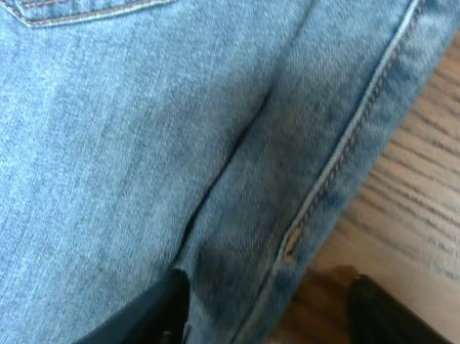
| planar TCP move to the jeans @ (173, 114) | 3 centimetres to the left; 4 centimetres up |
